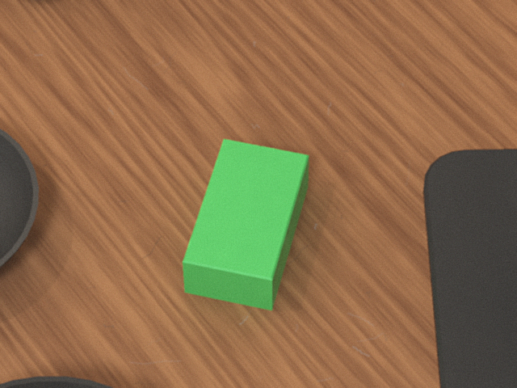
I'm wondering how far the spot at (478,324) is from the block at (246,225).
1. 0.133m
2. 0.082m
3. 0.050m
1. 0.133m
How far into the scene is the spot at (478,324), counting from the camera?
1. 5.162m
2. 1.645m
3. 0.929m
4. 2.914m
3. 0.929m
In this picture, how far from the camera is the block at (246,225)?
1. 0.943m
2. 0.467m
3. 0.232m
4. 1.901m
1. 0.943m
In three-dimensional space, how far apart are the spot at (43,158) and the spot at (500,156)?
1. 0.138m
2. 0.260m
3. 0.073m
2. 0.260m
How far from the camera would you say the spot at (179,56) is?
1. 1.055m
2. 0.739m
1. 1.055m
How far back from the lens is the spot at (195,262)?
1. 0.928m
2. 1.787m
1. 0.928m
